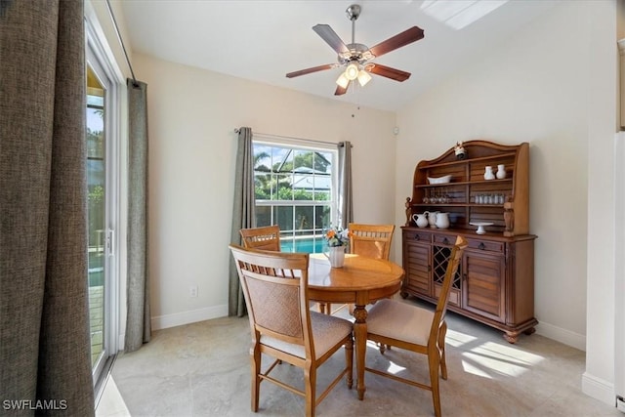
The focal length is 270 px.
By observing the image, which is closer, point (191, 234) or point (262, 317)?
point (262, 317)

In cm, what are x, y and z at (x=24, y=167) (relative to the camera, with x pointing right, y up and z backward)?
(-62, 9, -59)

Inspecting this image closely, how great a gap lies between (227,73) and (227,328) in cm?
277

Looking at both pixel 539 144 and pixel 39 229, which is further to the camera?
pixel 539 144

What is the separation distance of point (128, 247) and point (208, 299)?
104cm

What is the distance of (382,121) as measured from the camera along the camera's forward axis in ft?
13.9

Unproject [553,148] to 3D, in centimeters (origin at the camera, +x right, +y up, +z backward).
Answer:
(233, 58, -266)

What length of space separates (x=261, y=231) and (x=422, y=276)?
209 cm

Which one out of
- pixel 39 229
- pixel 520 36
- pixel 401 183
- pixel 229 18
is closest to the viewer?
pixel 39 229

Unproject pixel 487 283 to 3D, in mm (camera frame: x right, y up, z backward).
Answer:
(1737, -745, -2717)

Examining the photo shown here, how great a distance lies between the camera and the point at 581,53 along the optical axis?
2469mm

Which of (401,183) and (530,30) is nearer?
(530,30)

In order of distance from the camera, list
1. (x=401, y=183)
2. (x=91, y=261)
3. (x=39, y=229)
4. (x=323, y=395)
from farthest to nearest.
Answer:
(x=401, y=183)
(x=91, y=261)
(x=323, y=395)
(x=39, y=229)

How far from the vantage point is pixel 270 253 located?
1451 millimetres

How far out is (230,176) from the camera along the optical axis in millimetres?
3131

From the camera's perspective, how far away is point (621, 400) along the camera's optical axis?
1.73 meters

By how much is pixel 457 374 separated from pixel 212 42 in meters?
3.61

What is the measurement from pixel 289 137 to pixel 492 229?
260cm

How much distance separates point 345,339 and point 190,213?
2.07 meters

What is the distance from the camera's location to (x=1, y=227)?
569 mm

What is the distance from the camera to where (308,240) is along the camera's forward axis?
378cm

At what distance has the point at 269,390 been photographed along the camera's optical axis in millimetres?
1924

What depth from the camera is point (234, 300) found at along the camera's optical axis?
10.0 feet
